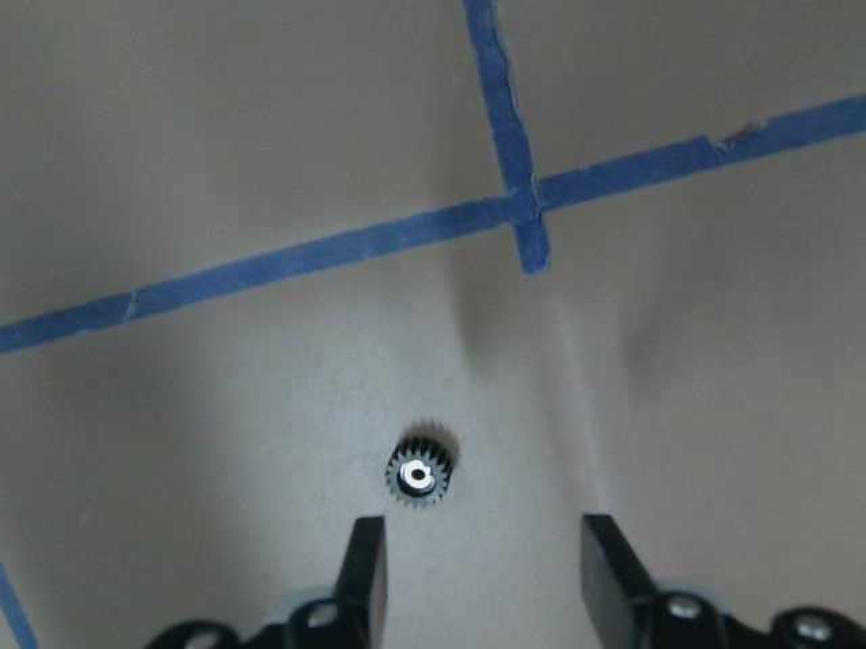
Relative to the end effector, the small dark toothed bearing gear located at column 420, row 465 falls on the left.
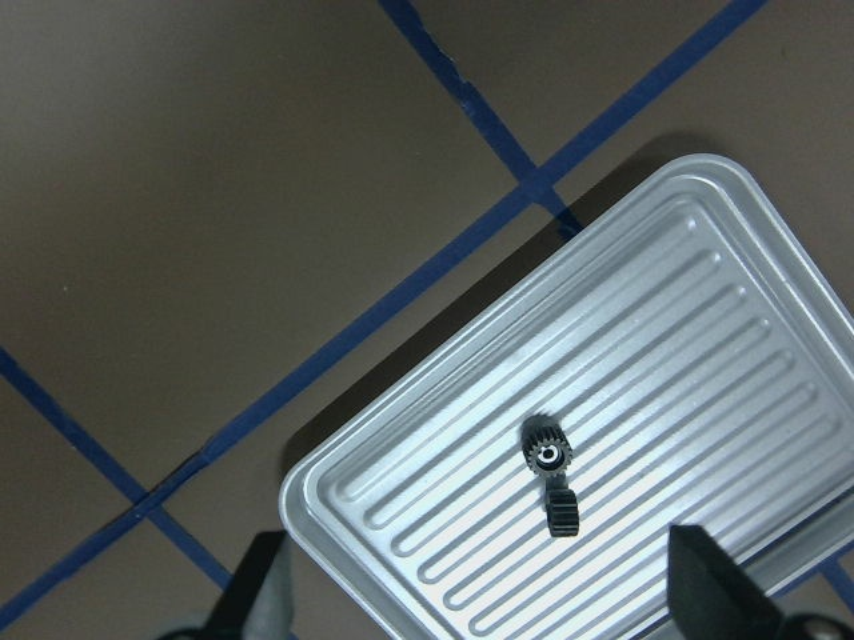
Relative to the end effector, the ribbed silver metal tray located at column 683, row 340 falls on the right.
